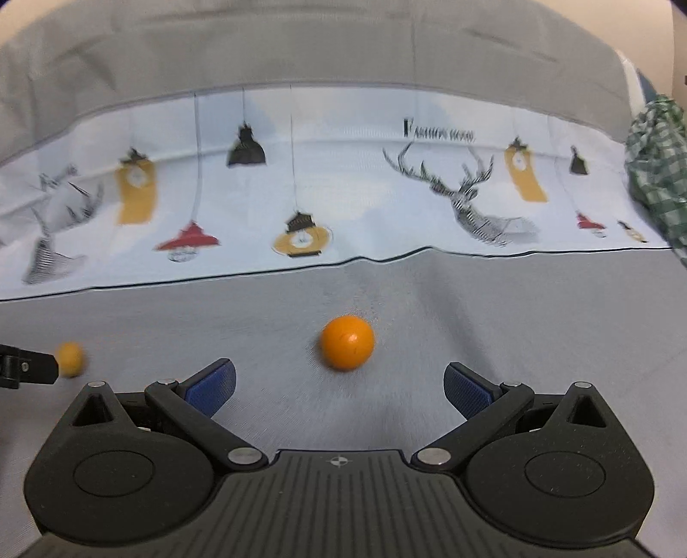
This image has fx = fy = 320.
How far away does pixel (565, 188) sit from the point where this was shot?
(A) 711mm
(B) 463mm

B

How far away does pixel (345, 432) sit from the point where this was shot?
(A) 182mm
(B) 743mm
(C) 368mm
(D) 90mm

A

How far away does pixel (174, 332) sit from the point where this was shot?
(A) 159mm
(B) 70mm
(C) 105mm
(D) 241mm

D

